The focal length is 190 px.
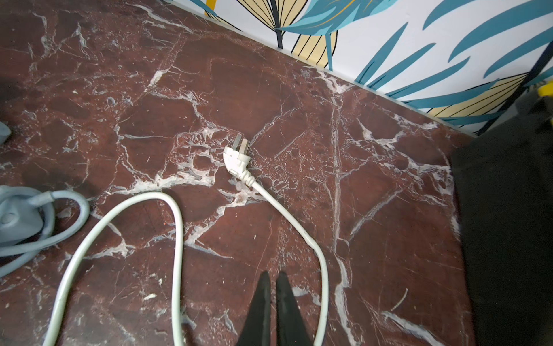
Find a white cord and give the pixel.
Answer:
(178, 255)

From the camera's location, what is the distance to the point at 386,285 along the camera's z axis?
0.770 ft

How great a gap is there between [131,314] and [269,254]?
0.471ft

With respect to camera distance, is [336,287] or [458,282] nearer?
[336,287]

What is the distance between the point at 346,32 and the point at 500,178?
11.76 inches

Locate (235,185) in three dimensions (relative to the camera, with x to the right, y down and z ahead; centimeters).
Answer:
(-4.7, 1.8, 25.2)

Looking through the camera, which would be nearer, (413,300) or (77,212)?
(77,212)

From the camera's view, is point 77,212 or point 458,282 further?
point 458,282

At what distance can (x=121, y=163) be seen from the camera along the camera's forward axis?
9.42 inches

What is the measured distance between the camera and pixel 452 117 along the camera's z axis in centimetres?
38.5

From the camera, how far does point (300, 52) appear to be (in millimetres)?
392

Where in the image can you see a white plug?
(238, 157)

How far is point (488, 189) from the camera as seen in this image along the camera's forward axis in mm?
253

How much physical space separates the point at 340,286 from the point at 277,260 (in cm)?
7.9

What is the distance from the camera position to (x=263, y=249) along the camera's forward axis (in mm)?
228

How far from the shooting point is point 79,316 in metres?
0.180

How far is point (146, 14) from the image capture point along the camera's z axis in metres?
0.347

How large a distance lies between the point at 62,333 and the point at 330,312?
0.256 meters

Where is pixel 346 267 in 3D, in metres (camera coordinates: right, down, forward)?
(0.091, 0.110, 0.235)
